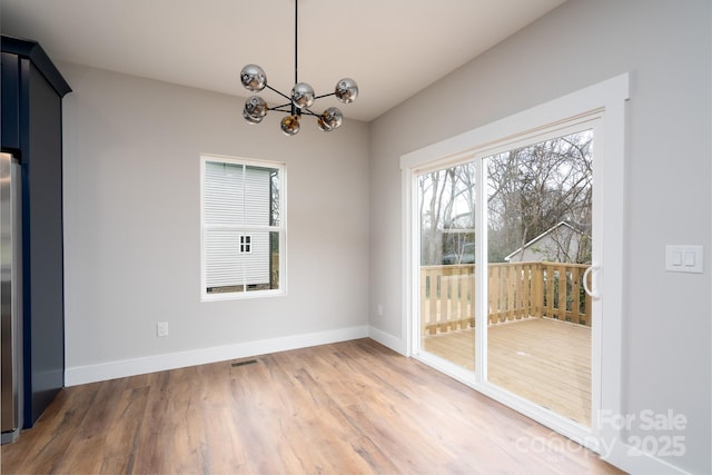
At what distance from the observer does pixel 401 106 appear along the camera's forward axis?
3.74m

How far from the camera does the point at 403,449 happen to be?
2041 mm

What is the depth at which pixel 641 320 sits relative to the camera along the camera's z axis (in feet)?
5.90

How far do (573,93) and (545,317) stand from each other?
146cm

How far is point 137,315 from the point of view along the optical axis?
3.15 meters

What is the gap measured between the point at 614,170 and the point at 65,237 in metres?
4.00

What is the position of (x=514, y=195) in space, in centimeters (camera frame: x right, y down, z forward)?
(120, -32, 259)

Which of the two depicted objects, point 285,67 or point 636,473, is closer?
point 636,473

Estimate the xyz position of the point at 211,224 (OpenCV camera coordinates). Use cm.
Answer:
(-148, -14, 353)

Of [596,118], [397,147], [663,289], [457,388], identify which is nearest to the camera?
[663,289]

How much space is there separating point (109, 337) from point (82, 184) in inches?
53.5

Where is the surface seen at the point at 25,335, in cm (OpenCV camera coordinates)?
(-215, 63, 223)

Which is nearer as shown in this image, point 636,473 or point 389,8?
point 636,473

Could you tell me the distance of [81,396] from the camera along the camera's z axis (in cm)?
272

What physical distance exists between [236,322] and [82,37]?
8.84 feet

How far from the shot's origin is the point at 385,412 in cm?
248

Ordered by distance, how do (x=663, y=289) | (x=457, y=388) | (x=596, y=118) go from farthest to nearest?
1. (x=457, y=388)
2. (x=596, y=118)
3. (x=663, y=289)

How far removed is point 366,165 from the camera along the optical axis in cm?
433

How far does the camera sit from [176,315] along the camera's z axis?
3.31m

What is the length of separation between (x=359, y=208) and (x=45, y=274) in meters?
2.99

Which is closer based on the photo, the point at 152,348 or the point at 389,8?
the point at 389,8

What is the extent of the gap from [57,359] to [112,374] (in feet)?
1.51

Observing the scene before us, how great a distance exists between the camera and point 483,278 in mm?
2807
